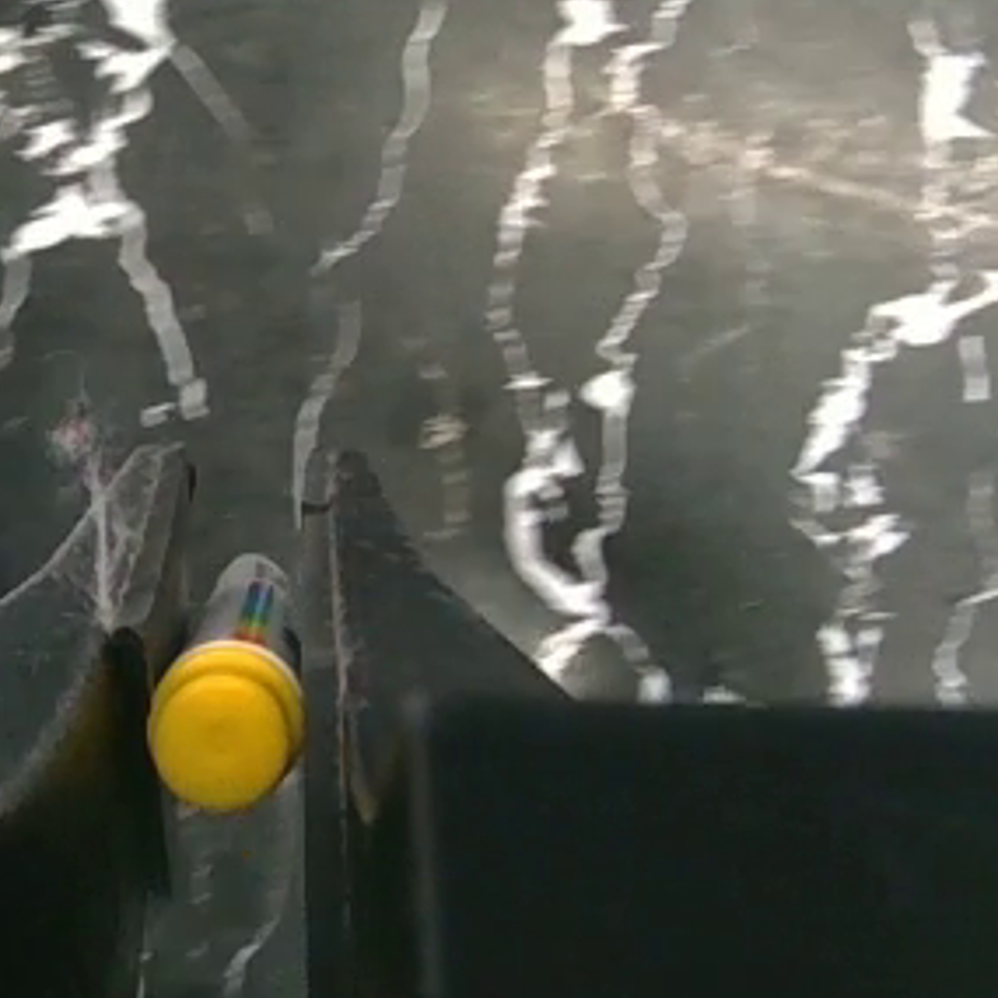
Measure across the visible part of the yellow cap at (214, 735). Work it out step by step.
Physical size: about 1.2 cm
Opposite edges: (167, 783), (283, 667)
Apparent size = sqrt((283 - 167)^2 + (783 - 667)^2) = 164 px
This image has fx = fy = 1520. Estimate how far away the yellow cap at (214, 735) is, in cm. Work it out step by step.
Depth = focal length * physical size / apparent size = 1520 * 1.2 / 164 = 11.1 cm
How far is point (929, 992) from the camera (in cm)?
3.3
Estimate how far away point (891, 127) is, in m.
0.27
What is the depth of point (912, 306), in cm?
26.8
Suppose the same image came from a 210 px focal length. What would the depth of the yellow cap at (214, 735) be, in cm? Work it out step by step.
Depth = focal length * physical size / apparent size = 210 * 1.2 / 164 = 1.5 cm
